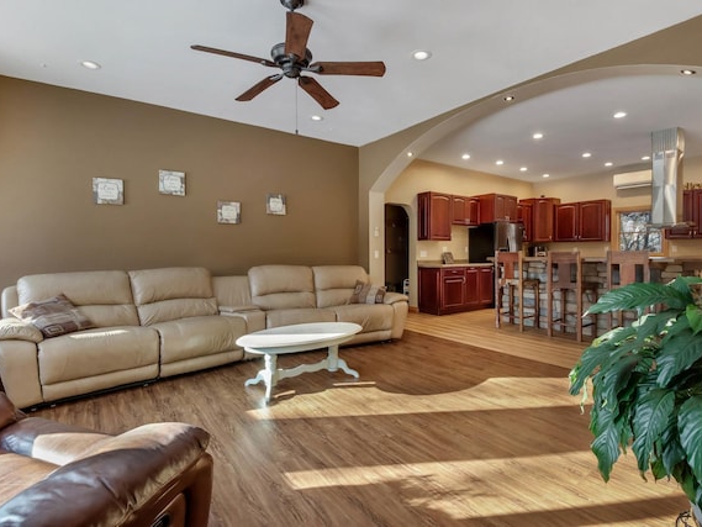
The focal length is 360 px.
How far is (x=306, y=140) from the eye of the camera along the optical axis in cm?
548

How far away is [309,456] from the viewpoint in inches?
82.1

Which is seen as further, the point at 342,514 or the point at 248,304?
the point at 248,304

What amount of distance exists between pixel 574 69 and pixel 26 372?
5109 mm

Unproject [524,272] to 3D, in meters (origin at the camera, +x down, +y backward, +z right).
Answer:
(0.14, -5.58, 2.74)

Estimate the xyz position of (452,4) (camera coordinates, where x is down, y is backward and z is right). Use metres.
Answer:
(-1.79, -2.47, 0.70)

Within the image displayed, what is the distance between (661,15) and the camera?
99.4 inches

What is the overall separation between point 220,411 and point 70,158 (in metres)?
3.20

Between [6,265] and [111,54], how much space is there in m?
2.29

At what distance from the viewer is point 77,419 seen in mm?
2638

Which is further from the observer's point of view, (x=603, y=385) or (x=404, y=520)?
(x=404, y=520)

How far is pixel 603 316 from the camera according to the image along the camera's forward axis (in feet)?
15.6

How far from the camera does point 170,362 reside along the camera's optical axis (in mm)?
3404

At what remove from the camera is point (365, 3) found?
2.47m

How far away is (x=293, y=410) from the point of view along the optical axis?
2.71 meters

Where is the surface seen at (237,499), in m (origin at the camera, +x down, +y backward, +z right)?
(1.12, -1.73, -0.54)

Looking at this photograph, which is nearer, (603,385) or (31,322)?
(603,385)

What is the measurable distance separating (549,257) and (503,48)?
2.82m

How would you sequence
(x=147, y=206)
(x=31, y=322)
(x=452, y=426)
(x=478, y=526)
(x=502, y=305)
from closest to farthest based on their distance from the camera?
1. (x=478, y=526)
2. (x=452, y=426)
3. (x=31, y=322)
4. (x=147, y=206)
5. (x=502, y=305)

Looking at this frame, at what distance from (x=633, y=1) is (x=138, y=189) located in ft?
16.0

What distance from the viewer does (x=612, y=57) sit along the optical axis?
2.96 m

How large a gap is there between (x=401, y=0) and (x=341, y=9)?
0.42 meters

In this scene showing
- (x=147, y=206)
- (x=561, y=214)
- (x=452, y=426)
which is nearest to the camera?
(x=452, y=426)
